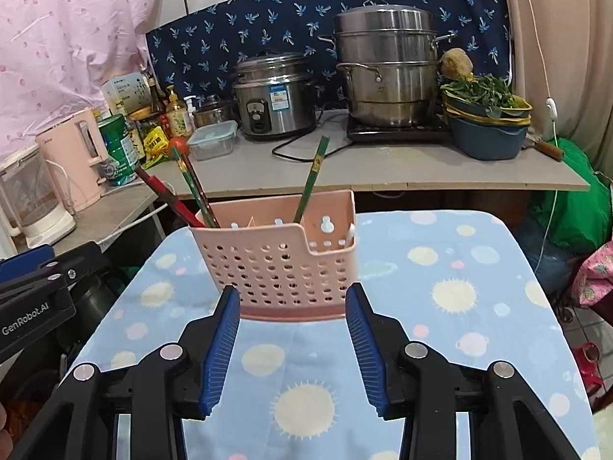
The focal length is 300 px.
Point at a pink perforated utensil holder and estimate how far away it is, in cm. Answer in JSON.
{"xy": [289, 270], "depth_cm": 33.4}
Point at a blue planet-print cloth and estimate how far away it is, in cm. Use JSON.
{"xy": [294, 447], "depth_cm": 23.1}
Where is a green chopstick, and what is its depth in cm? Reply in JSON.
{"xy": [324, 140], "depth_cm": 31.7}
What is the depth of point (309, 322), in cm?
36.7
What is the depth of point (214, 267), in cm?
36.1
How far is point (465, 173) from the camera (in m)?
0.580
